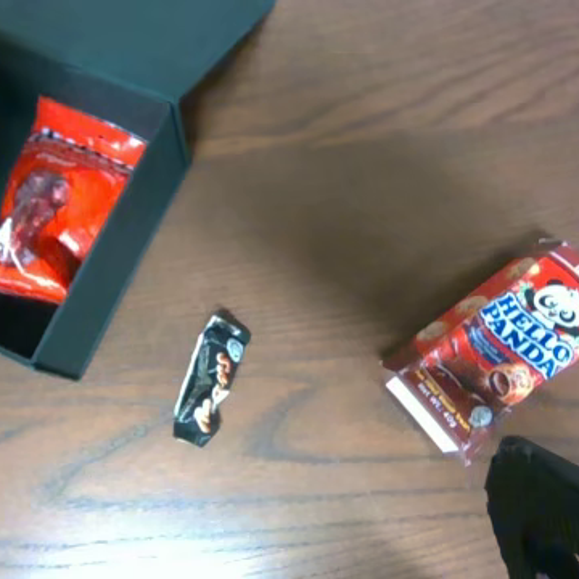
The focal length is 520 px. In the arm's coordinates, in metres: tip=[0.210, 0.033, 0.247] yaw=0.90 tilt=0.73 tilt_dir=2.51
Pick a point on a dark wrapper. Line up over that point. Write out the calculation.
Dark wrapper: at (224, 338)
Going straight down, the gripper lands at: (246, 457)
Gap right in the picture ≈ -0.015 m
Gap up in the picture ≈ 0.075 m
Picture right, in the arm's axes = (cos(yaw), sin(yaw)) = (cos(0.90), sin(0.90)) = (0.622, 0.783)
Picture up, in the arm's axes = (-sin(yaw), cos(yaw)) = (-0.783, 0.622)
Move = gap right * picture right + gap up * picture up = -0.015 * (0.622, 0.783) + 0.075 * (-0.783, 0.622) = (-0.068, 0.035) m
New position = tip + move = (0.210, 0.033) + (-0.068, 0.035) = (0.142, 0.068) m
Length of the move = sqrt((-0.068)^2 + 0.035^2) = 0.076 m
Lined up to begin with (within 0.02 m)? 0.076 >= 0.02, so no
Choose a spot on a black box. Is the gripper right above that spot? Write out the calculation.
Black box: at (110, 55)
Going straight down, the gripper lands at: (246, 457)
Gap right in the picture ≈ -0.089 m
Gap up in the picture ≈ 0.256 m
Picture right, in the arm's axes = (cos(yaw), sin(yaw)) = (cos(0.90), sin(0.90)) = (0.622, 0.783)
Picture up, in the arm's axes = (-sin(yaw), cos(yaw)) = (-0.783, 0.622)
Move = gap right * picture right + gap up * picture up = -0.089 * (0.622, 0.783) + 0.256 * (-0.783, 0.622) = (-0.256, 0.090) m
New position = tip + move = (0.210, 0.033) + (-0.256, 0.090) = (-0.046, 0.123) m
Length of the move = sqrt((-0.256)^2 + 0.090^2) = 0.271 m
Lined up (within 0.02 m)? 0.271 >= 0.02, so no
